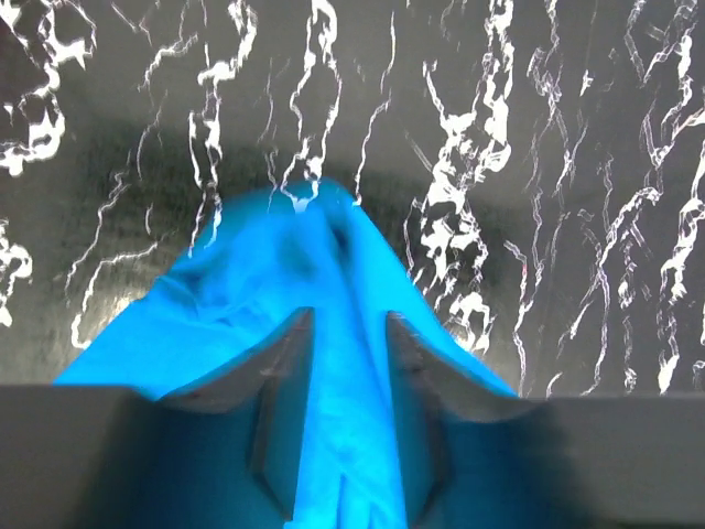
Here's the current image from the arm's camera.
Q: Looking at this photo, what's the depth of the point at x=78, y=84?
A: Measured from the camera, the point at x=78, y=84 is 244 millimeters away.
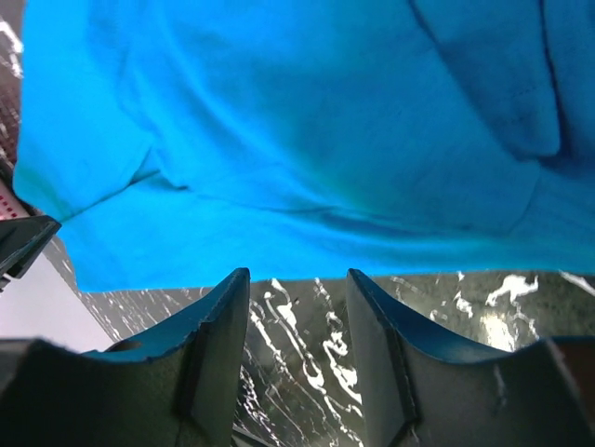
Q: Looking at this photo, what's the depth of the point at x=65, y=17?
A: Measured from the camera, the point at x=65, y=17 is 220 millimeters away.
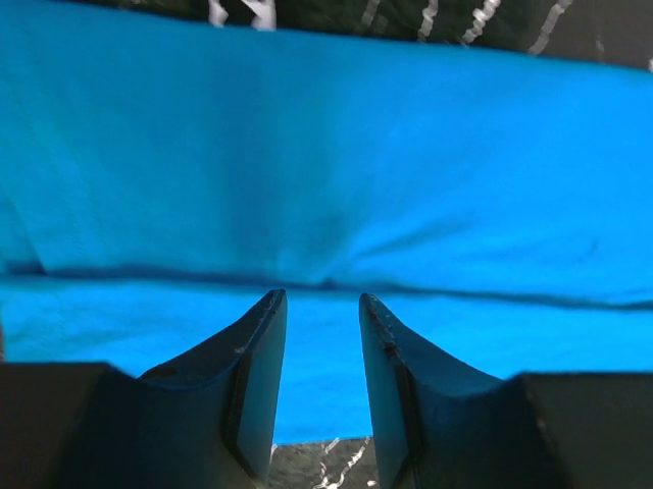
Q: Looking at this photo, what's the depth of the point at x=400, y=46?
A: Measured from the camera, the point at x=400, y=46 is 127 millimeters away.
